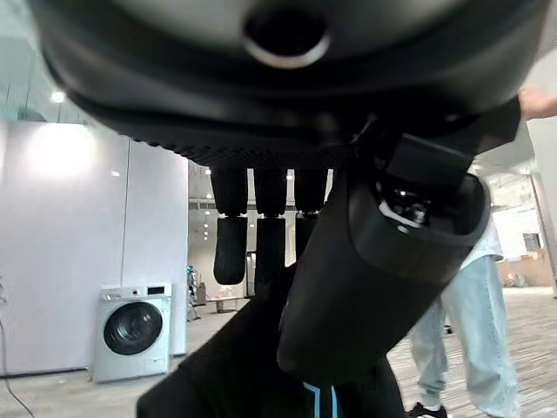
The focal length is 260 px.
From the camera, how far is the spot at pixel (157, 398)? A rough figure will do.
approximately 8 centimetres

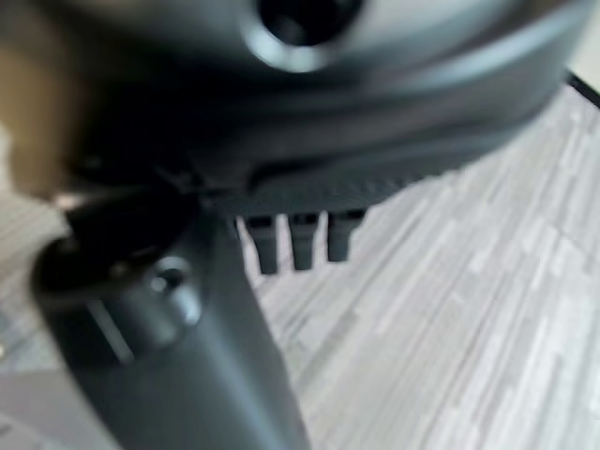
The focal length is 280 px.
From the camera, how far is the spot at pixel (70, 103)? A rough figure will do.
approximately 5 centimetres

